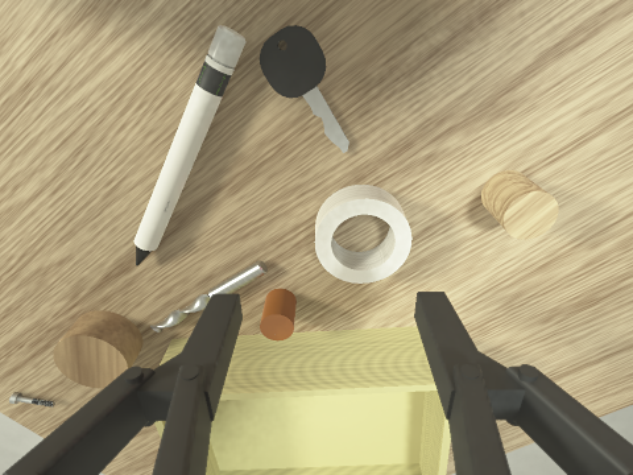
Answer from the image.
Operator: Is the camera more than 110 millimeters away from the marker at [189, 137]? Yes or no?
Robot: yes
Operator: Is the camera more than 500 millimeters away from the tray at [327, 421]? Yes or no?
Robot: no
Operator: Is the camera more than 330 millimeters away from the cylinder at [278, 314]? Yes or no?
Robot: no
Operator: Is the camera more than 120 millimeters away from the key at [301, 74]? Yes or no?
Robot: yes
